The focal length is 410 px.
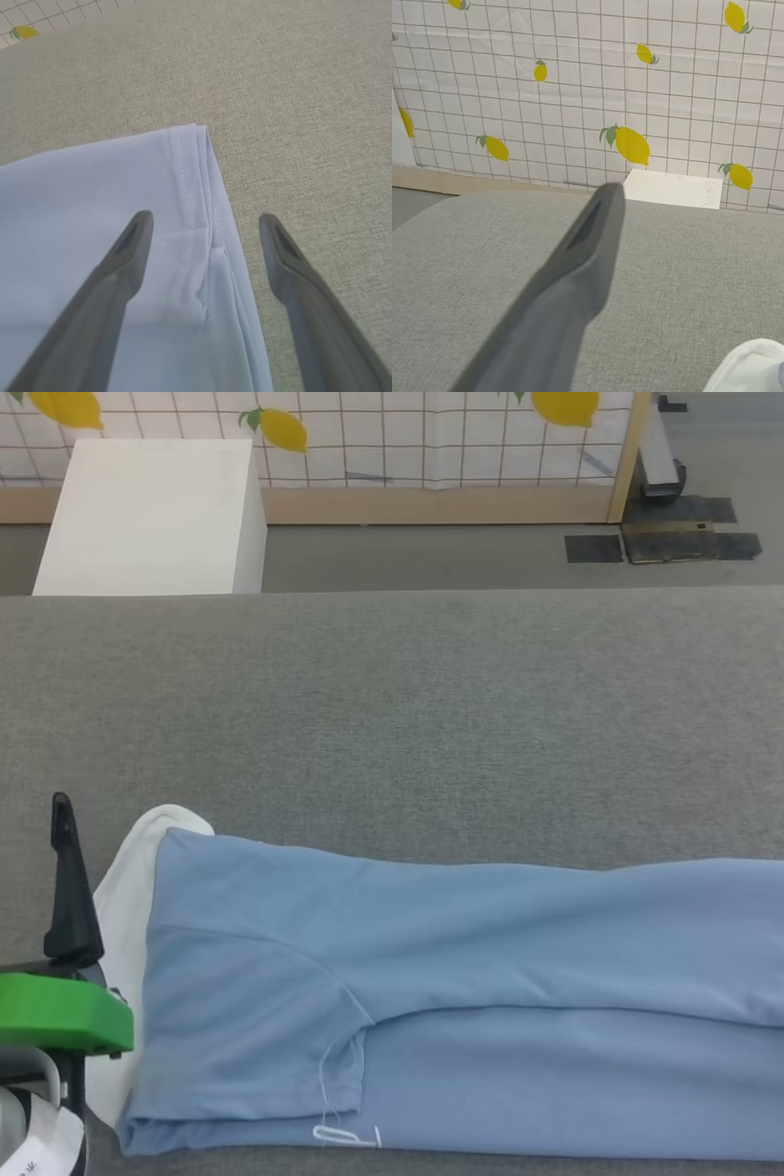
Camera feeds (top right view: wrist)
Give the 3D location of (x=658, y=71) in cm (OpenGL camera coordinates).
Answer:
(14.3, 26.2, -82.6)

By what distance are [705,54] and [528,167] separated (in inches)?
20.66

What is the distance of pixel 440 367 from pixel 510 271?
9.2 centimetres

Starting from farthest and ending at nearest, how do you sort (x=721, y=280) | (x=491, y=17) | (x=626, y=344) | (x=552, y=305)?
(x=491, y=17)
(x=721, y=280)
(x=626, y=344)
(x=552, y=305)

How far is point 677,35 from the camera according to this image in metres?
0.78

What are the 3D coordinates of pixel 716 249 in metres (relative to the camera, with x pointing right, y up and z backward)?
(0.112, -0.048, -0.350)

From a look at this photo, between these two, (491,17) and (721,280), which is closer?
(721,280)

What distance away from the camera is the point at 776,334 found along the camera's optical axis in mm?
259

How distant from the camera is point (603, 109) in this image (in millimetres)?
915

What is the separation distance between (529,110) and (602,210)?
921 mm

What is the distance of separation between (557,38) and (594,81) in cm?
11.4

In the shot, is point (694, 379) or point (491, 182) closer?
point (694, 379)

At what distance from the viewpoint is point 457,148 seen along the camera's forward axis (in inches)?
44.12

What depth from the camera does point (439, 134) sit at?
1.12 meters

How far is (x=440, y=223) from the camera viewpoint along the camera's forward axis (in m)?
0.45

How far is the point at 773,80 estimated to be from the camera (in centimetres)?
75.1

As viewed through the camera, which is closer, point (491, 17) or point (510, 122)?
point (491, 17)

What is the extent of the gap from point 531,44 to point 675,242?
677 millimetres

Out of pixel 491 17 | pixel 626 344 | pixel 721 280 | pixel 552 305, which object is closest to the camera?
pixel 552 305

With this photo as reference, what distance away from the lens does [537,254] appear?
0.37 m

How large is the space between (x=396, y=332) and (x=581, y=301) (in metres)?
0.27

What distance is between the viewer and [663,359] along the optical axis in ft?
0.85

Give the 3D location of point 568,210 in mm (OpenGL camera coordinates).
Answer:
(-19, -14, -442)
